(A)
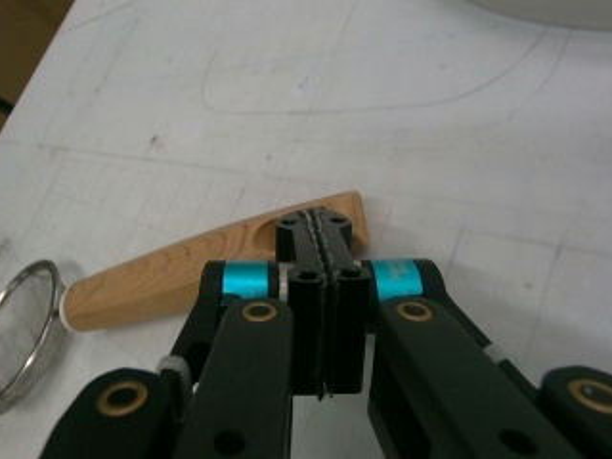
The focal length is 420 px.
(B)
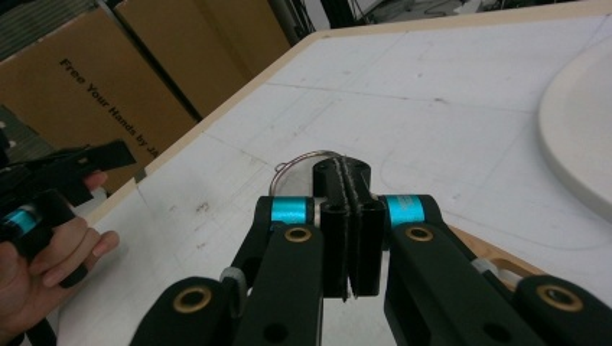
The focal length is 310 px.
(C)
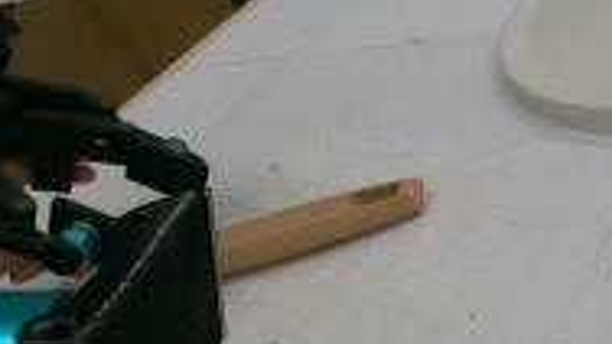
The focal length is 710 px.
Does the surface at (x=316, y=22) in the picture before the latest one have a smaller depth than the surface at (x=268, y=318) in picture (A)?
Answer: No
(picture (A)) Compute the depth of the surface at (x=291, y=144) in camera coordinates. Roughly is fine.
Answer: ~144 mm
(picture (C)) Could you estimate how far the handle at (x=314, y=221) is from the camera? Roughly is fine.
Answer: ~292 mm
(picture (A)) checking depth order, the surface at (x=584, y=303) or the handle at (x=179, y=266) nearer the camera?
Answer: The surface at (x=584, y=303)
